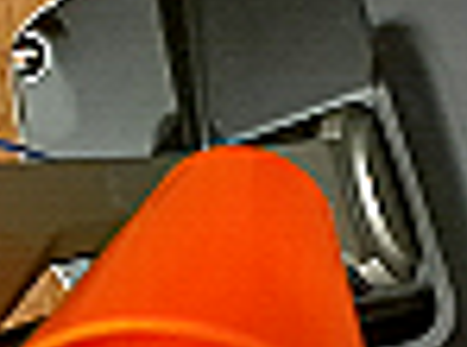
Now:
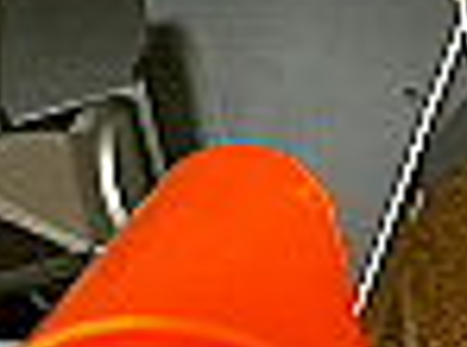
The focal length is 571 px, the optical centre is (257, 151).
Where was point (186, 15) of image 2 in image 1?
[416, 12]
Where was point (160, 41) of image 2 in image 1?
[389, 41]
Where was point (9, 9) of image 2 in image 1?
[211, 29]
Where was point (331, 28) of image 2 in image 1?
out of view
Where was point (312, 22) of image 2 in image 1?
out of view
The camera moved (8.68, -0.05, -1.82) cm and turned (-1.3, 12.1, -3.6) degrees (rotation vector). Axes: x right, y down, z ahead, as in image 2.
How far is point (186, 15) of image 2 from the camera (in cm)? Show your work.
In image 1: (416, 12)
Lens distortion: small
Corrected for the turn = (416, 12) rotated by (1.3, -12.1, 3.6) degrees = (301, 10)
Shift in x = 301 − 186 = 115 px
Pixels from centre = 301 − 257 = 44 px
Depth = (focal length × move right − pixels from centre × move ahead) / shift = (571 × 8.68 − 44 × (-1.82)) / 115 = (4956.28 − (-80.08)) / 115 = 5036.36 / 115 = 43.8 cm
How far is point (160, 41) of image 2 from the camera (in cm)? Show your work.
In image 1: (389, 41)
Lens distortion: small
Corrected for the turn = (389, 41) rotated by (1.3, -12.1, 3.6) degrees = (273, 35)
Shift in x = 273 − 160 = 113 px
Pixels from centre = 273 − 257 = 16 px
Depth = (focal length × move right − pixels from centre × move ahead) / shift = (571 × 8.68 − 16 × (-1.82)) / 113 = (4956.28 − (-29.12)) / 113 = 4985.4 / 113 = 44.1 cm
